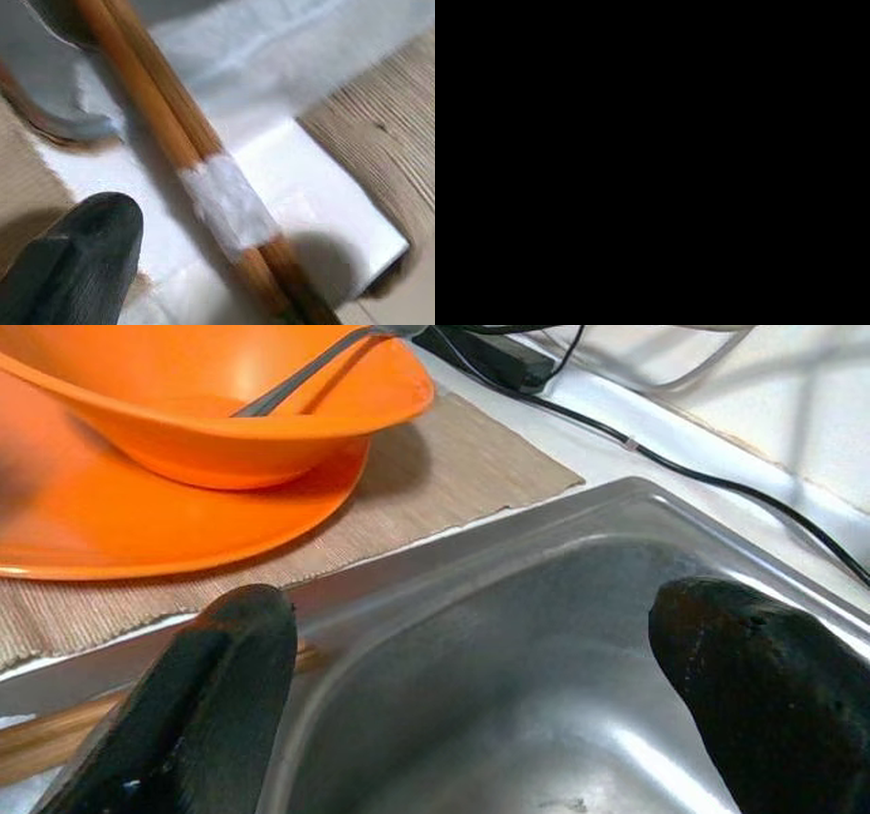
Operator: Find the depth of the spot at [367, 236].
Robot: About 0.131 m
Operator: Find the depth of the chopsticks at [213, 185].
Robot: About 0.126 m
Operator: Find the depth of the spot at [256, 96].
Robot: About 0.146 m
